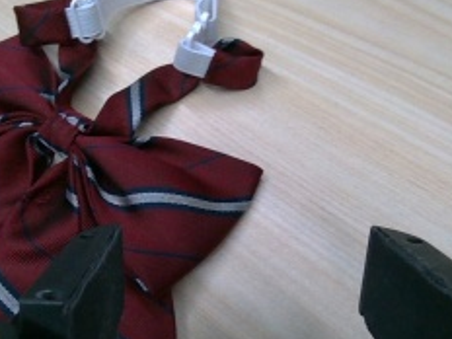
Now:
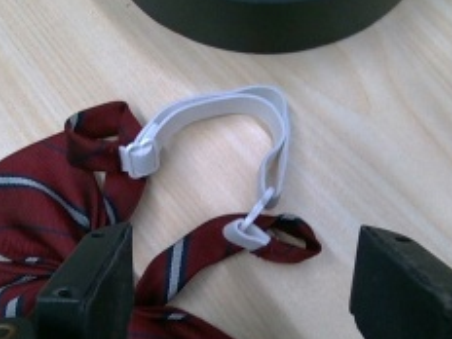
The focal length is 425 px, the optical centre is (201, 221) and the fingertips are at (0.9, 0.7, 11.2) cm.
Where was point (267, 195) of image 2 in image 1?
[203, 18]
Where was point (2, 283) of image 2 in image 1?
out of view
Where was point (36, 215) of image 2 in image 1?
out of view
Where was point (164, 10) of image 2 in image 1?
out of view
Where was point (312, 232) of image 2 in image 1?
[252, 47]
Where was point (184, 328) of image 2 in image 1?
[155, 151]
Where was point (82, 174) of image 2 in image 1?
[36, 59]
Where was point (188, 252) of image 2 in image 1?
[144, 91]
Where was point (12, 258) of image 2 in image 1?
out of view
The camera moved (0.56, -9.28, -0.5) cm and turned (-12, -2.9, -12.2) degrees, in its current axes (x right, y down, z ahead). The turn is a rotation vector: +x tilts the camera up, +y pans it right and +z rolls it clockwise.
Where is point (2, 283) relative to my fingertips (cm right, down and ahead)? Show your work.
Match in image 1: out of view, so can't triangulate
Depth ≈ 14.9 cm
Right of the camera = (x - centre x) · depth / focal length = (2 - 201) · 14.9 / 425 = -7.0 cm
Down from the camera = (y - centre y) · depth / focal length = (283 - 221) · 14.9 / 425 = 2.2 cm
From the fingertips = (right, down, depth) - fingertips = (-7.0, 2.2, 14.9) - (0.9, 0.7, 11.2) = (-7.9, 1.5, 3.7) cm
Between the fingers? no
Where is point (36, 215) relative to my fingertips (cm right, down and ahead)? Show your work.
Match in image 1: out of view, so can't triangulate
Depth ≈ 14.6 cm
Right of the camera = (x - centre x) · depth / focal length = (36 - 201) · 14.6 / 425 = -5.7 cm
Down from the camera = (y - centre y) · depth / focal length = (215 - 221) · 14.6 / 425 = -0.2 cm
From the fingertips = (right, down, depth) - fingertips = (-5.7, -0.2, 14.6) - (0.9, 0.7, 11.2) = (-6.6, -0.9, 3.4) cm
Between the fingers? no
